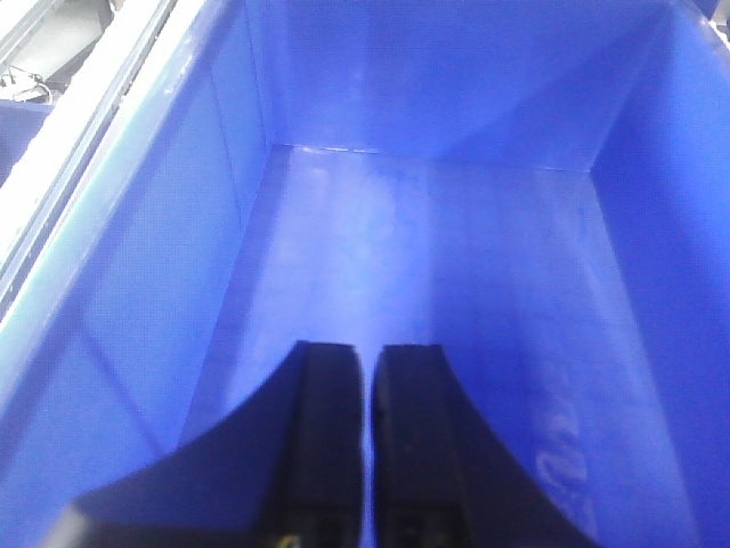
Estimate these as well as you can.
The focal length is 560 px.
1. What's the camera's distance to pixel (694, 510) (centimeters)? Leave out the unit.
32.9
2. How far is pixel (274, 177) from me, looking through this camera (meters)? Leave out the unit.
0.510
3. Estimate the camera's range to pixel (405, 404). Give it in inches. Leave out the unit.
3.6
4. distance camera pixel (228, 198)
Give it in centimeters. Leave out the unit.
41.0
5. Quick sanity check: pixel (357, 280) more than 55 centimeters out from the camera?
no
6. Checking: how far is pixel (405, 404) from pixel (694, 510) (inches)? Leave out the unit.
13.0
